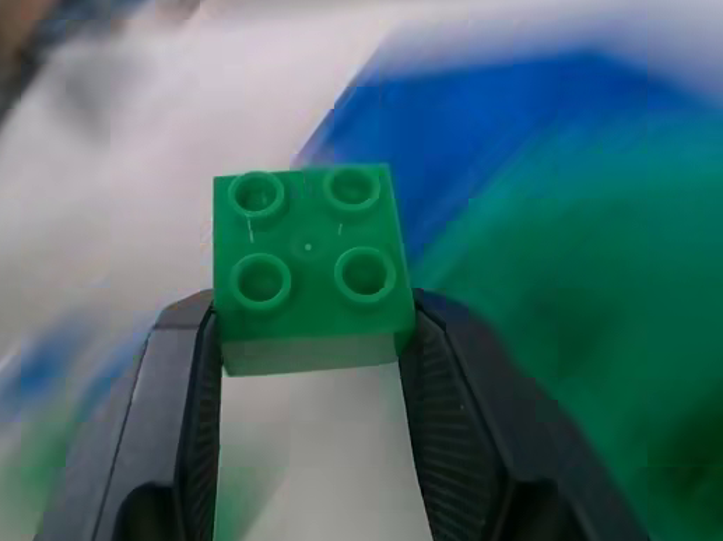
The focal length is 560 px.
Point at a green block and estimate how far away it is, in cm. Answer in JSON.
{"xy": [312, 287], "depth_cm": 8.9}
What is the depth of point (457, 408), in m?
0.065
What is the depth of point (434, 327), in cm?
7.7
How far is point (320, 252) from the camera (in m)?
0.092
